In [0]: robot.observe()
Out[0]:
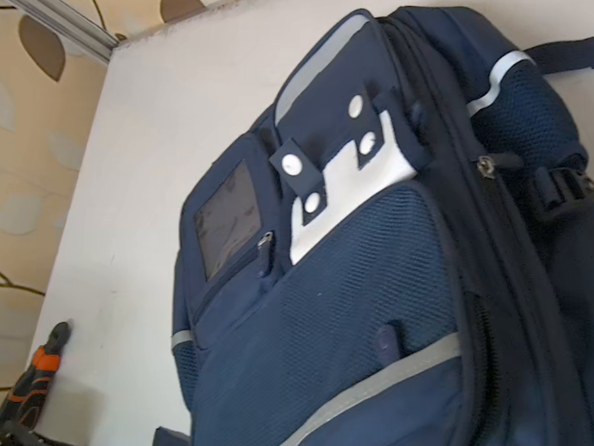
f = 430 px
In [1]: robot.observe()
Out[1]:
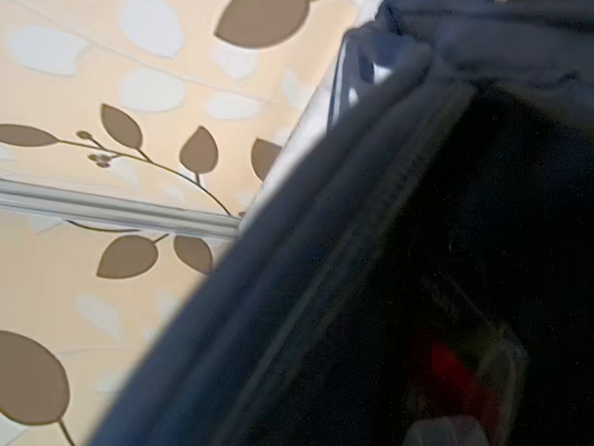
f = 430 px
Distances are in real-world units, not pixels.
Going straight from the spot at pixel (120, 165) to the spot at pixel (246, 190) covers 190mm.
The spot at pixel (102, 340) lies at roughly 750mm from the camera.
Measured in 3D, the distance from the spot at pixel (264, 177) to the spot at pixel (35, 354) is 414mm.
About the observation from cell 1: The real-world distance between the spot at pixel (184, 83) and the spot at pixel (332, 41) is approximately 198mm.
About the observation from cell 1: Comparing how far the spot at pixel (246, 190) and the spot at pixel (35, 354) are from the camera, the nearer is the spot at pixel (35, 354).
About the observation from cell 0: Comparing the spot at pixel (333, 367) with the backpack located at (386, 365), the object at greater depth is the spot at pixel (333, 367).
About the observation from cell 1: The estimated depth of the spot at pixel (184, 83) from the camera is 621mm.
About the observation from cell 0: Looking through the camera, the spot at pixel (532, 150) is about 250mm away.
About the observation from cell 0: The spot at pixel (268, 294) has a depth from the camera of 292mm.
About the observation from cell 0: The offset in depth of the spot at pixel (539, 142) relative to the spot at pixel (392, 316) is 48mm.
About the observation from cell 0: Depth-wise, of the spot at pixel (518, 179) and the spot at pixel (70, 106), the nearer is the spot at pixel (518, 179).
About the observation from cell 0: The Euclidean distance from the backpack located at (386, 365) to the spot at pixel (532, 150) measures 163mm.
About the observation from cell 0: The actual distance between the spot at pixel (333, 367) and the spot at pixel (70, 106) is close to 778mm.
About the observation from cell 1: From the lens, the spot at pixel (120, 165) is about 771mm away.
